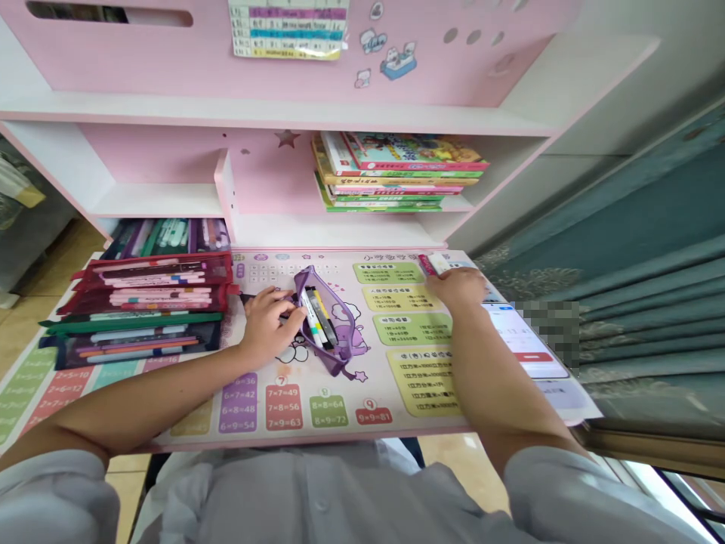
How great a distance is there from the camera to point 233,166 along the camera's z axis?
43.1 cm

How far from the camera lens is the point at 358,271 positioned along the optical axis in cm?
51.2

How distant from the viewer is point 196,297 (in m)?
0.290

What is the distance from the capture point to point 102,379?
22.0cm

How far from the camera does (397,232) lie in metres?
0.672

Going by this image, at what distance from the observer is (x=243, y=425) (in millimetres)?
262

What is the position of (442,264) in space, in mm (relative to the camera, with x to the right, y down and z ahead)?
(157, -22, 586)

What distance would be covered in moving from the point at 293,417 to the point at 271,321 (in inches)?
6.59

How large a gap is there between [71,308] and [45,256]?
1.346 metres

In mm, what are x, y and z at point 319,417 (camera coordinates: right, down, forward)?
(-56, 252, 305)

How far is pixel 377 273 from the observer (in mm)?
525

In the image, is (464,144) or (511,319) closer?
(464,144)

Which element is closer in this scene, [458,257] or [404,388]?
[404,388]

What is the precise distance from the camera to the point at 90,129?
27.1cm

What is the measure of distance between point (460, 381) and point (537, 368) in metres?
0.147

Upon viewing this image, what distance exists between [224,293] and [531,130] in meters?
0.549

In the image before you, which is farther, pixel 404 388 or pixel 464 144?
pixel 464 144

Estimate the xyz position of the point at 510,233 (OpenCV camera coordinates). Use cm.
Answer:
(52.2, -19.6, 112.5)

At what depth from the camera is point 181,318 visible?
28.8 centimetres

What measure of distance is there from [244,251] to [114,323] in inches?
11.31

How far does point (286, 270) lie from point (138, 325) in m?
0.279

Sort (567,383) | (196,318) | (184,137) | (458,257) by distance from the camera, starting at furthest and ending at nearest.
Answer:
(458,257) > (567,383) > (184,137) > (196,318)

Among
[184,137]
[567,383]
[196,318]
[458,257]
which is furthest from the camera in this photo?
[458,257]
